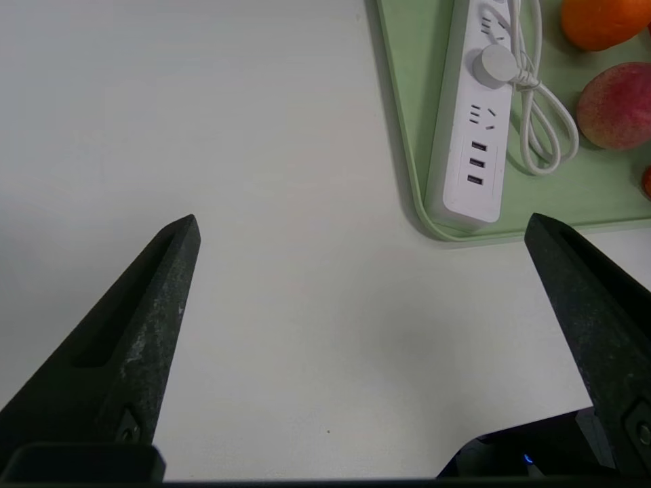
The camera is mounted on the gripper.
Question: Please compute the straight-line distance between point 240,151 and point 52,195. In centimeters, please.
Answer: approx 13 cm

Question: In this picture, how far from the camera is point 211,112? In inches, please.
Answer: Estimated at 13 in.

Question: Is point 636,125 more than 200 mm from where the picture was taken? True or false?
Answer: True

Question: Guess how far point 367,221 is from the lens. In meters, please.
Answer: Maybe 0.33 m.

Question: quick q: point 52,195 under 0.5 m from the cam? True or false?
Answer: True

